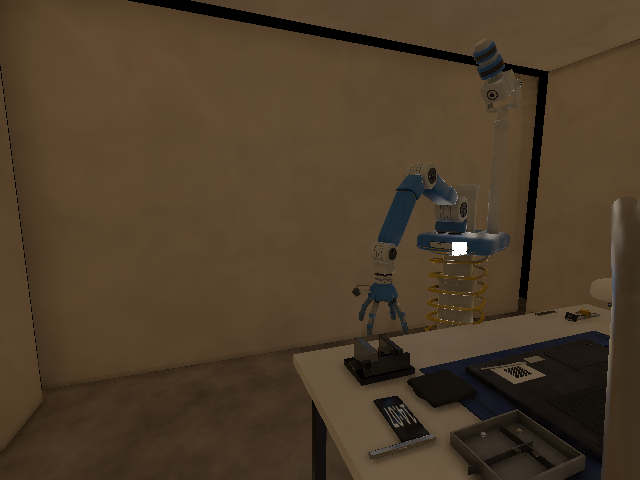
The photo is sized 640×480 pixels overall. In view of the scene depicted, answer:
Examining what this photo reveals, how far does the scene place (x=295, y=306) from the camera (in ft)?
8.921

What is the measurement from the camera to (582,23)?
229.7 cm

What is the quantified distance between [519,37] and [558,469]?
3.010 metres

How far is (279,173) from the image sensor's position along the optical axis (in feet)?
8.277

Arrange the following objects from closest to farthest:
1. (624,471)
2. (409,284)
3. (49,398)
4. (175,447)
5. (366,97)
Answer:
(624,471) → (175,447) → (49,398) → (366,97) → (409,284)

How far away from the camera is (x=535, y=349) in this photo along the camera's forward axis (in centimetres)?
121.7

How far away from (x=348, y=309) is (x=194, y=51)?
239.3 cm

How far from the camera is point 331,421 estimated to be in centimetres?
82.9

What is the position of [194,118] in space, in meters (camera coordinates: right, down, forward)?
(-0.909, -0.880, 2.263)

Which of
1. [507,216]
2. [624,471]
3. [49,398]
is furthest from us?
[507,216]

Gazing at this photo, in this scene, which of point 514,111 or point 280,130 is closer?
point 280,130

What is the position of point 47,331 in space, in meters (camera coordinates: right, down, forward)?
(-1.855, 0.623, 2.126)

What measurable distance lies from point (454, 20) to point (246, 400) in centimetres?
303.1

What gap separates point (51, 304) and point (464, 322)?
2590 mm

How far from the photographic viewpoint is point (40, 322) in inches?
82.92

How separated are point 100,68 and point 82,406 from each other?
7.170 feet

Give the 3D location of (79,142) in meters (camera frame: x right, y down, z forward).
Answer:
(-1.580, -0.640, 2.051)

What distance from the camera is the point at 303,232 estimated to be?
2.657 m

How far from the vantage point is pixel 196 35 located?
2200mm

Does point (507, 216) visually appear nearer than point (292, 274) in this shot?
No

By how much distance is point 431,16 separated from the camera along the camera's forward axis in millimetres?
2214

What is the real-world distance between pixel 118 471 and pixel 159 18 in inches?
106.12

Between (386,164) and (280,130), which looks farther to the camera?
(386,164)
